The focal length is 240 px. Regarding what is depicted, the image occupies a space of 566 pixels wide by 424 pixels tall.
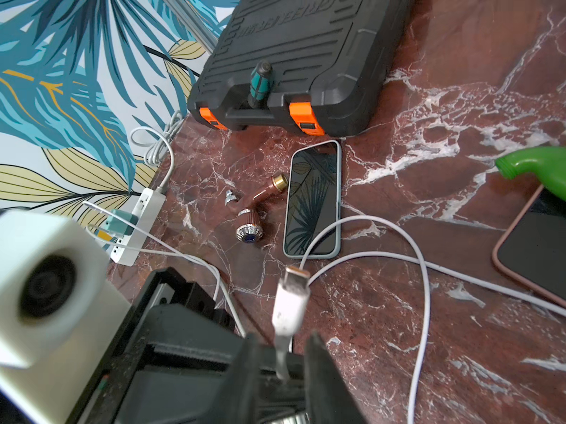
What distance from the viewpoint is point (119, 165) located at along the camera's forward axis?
60.4 cm

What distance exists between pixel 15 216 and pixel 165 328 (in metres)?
0.07

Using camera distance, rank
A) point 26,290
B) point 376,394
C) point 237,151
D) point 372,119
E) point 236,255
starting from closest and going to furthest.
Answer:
1. point 26,290
2. point 376,394
3. point 372,119
4. point 236,255
5. point 237,151

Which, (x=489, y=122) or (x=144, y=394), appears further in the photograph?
(x=489, y=122)

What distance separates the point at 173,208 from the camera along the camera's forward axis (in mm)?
504

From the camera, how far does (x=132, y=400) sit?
0.313 ft

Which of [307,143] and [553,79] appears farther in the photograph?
[307,143]

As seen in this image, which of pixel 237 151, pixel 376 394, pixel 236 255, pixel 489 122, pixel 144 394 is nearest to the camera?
pixel 144 394

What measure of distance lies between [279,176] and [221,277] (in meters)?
0.17

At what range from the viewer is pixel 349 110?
0.27 m

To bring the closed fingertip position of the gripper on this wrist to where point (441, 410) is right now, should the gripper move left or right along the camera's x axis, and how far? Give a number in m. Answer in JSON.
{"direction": "right", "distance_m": 0.124}

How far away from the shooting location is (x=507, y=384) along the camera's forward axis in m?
0.18

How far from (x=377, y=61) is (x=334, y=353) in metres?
0.31

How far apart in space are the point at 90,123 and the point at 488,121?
72.6 cm

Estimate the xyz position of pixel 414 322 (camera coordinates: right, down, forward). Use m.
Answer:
(0.119, 0.093, 0.218)

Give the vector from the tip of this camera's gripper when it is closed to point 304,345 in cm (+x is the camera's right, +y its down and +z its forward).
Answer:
(2.3, 8.7, 16.7)

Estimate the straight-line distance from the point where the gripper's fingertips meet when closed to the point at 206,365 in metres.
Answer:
0.04

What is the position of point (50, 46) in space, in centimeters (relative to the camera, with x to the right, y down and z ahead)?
(-46.6, -30.9, 46.7)

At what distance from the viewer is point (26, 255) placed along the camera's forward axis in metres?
0.06

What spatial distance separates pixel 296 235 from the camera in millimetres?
307

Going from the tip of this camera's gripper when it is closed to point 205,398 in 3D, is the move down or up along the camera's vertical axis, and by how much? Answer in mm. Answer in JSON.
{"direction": "down", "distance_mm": 19}

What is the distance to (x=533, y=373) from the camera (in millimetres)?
171

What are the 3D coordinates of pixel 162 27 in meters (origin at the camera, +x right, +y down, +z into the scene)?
(-0.314, -0.448, 0.608)

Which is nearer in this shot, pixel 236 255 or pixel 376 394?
pixel 376 394

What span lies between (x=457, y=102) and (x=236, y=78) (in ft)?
1.04

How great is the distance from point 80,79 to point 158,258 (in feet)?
1.34

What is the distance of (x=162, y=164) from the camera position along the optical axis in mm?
606
